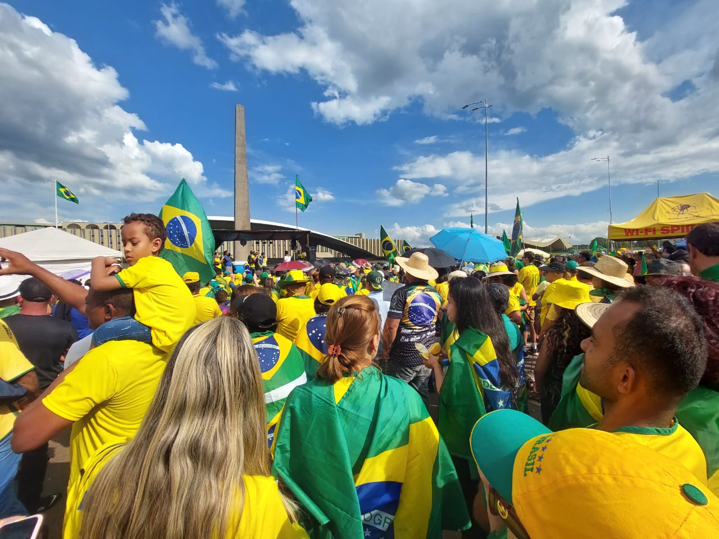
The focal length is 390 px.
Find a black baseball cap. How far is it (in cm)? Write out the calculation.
Position in the image: (256, 311)
Edge pixels: (233, 300), (276, 321)
Size in pixels = sqrt((276 - 233)**2 + (321 - 300)**2) = 48 px
Real size ~ 22.9 cm
Distance from the camera = focal length * real size / size in pixels = 390 * 22.9 / 48 = 186.1 cm
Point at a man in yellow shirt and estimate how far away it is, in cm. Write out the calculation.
Position in the image: (96, 389)
Edge pixels: (23, 451), (132, 295)
Size in pixels = sqrt((132 - 23)**2 + (451 - 295)**2) = 190 px
Real size ~ 62.1 cm
Distance from the camera = focal length * real size / size in pixels = 390 * 62.1 / 190 = 127.5 cm
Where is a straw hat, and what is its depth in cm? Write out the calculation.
Position in the image: (610, 271)
Edge pixels: (579, 266), (633, 281)
Size in pixels = sqrt((633 - 579)**2 + (281 - 266)**2) = 56 px
Real size ~ 32.2 cm
Distance from the camera = focal length * real size / size in pixels = 390 * 32.2 / 56 = 224.3 cm
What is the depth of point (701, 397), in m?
1.054
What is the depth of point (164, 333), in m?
1.341
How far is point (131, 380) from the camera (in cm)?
127.2
